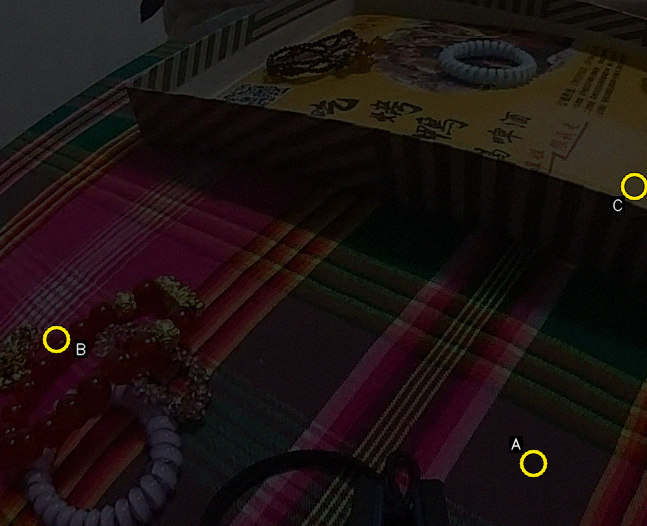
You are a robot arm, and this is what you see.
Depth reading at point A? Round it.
12 cm

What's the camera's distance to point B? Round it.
17 cm

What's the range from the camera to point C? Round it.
19 cm

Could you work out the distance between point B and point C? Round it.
23 cm

